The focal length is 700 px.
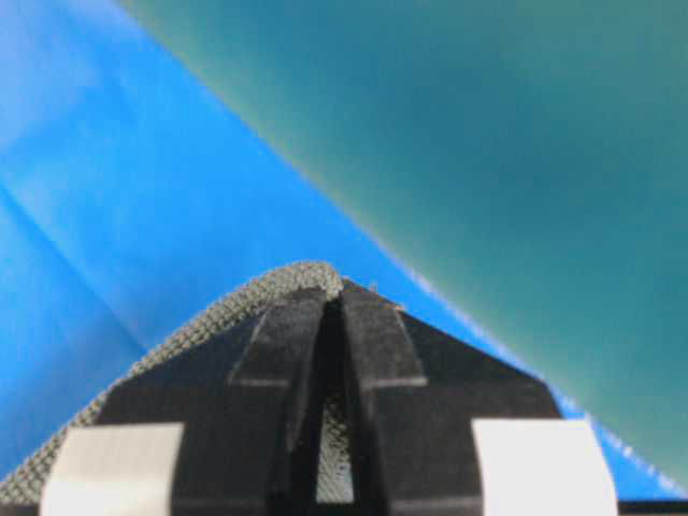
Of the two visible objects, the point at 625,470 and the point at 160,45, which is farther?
the point at 160,45

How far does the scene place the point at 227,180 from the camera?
0.49m

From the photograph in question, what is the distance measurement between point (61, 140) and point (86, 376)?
197 millimetres

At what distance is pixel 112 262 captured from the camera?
1.521 ft

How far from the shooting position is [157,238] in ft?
1.55

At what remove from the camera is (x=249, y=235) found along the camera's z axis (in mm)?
471

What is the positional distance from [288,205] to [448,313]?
0.13m

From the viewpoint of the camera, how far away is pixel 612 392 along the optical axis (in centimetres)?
40.4

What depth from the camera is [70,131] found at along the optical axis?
52.7 centimetres

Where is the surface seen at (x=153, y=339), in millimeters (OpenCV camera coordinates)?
(-117, 44, 437)

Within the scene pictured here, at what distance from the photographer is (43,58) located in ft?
1.87

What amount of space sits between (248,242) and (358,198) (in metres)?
0.08

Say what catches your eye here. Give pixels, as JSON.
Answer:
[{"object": "towel", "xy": [214, 317]}]

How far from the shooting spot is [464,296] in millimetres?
453

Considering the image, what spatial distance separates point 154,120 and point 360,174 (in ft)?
0.54

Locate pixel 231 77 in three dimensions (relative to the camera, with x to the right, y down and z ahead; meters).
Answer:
(-0.083, -0.146, 0.535)
